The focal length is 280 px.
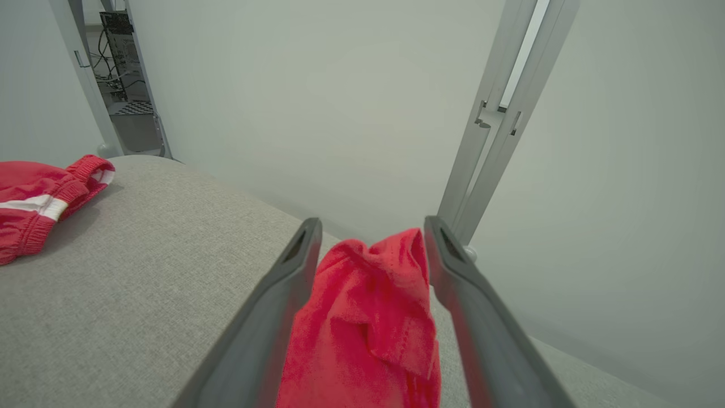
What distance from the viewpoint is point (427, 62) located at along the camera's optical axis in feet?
1.403

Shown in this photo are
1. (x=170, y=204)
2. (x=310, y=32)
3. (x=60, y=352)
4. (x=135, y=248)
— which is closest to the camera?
(x=60, y=352)

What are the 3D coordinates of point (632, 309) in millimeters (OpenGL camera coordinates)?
(432, -171, -430)

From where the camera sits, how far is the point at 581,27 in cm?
32.5

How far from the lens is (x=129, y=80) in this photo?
2.744 feet

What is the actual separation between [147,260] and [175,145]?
0.753 metres

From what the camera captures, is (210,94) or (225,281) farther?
(210,94)

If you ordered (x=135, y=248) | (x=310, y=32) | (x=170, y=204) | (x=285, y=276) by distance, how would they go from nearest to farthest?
(x=285, y=276)
(x=135, y=248)
(x=170, y=204)
(x=310, y=32)

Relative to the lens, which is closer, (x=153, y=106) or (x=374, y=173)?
(x=374, y=173)

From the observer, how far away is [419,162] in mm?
506

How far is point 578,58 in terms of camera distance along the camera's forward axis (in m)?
0.339

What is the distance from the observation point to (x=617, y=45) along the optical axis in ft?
1.035

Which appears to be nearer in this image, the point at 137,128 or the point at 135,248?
the point at 135,248

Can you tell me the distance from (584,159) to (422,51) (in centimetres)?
27.9

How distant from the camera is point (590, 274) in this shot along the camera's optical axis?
440mm

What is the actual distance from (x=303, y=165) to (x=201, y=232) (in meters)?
0.348

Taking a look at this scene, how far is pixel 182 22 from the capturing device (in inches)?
25.11

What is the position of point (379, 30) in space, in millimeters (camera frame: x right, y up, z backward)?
(27, 273, -442)

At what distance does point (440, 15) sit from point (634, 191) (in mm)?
360

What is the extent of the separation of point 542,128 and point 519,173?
0.072 metres

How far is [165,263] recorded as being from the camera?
0.280m

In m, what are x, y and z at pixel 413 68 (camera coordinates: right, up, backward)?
(0.080, 0.213, -0.442)

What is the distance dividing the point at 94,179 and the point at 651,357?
0.895 metres
